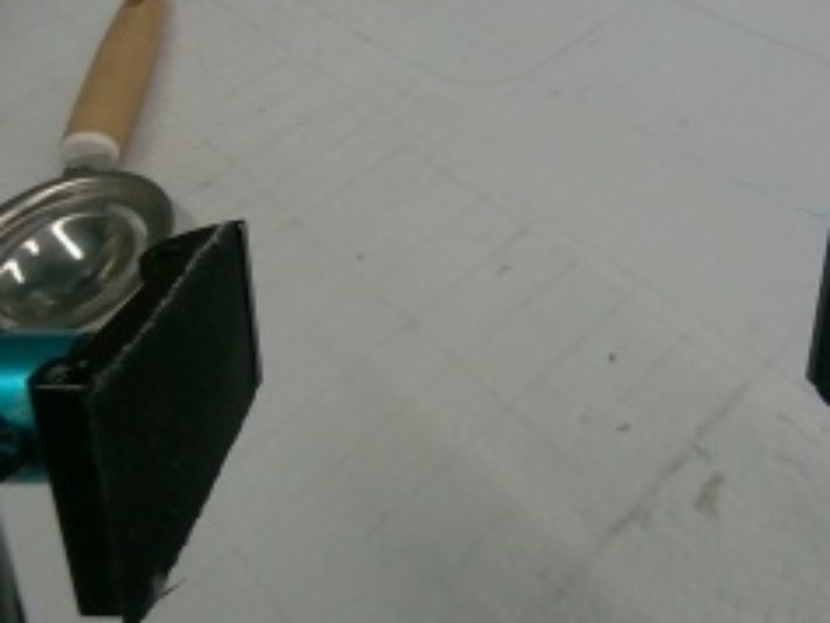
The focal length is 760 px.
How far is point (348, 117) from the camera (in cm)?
27.8
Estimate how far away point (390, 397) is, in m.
0.197
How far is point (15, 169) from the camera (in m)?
0.280
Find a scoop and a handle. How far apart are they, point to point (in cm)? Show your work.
Scoop: pixel (40, 264), depth ≈ 23.3 cm
Handle: pixel (117, 82), depth ≈ 28.1 cm
Offset in the image plane ≈ 6.6 cm
Depth offset = 28.1 - 23.3 = 4.8 cm
Straight-line distance = sqrt(offset in the image plane^2 + depth offset^2) = sqrt(6.6^2 + 4.8^2) = 8.2 cm
